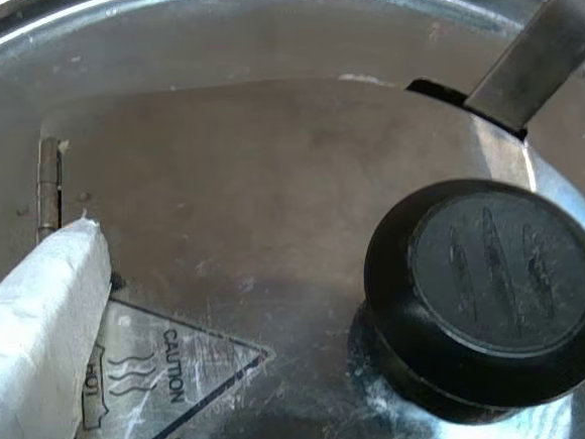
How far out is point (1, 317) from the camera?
3.94 inches

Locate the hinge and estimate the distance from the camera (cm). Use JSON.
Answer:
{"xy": [49, 179], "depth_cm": 14.6}

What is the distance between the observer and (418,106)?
15.8cm

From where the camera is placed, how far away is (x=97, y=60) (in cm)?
17.0

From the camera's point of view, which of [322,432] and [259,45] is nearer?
[322,432]

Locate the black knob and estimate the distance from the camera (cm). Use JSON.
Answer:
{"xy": [490, 300], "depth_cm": 10.6}

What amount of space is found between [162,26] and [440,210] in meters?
0.098

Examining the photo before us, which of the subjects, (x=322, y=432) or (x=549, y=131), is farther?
(x=549, y=131)

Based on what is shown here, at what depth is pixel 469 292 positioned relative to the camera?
0.351 feet

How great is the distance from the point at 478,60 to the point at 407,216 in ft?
0.248

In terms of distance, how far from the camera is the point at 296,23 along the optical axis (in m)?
0.179

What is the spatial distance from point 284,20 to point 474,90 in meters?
0.054

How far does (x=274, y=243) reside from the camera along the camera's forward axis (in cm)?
13.9

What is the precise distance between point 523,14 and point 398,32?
0.033m

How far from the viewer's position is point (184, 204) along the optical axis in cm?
14.3

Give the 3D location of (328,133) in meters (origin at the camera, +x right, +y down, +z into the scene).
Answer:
(0.008, -0.019, 0.153)

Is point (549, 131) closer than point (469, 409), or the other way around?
point (469, 409)

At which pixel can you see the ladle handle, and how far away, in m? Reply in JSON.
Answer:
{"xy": [581, 5], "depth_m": 0.144}

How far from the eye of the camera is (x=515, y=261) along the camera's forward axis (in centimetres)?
11.1

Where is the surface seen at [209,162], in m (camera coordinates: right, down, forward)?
(-0.019, -0.012, 0.149)

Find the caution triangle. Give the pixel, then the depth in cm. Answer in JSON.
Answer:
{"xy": [168, 375], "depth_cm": 12.3}
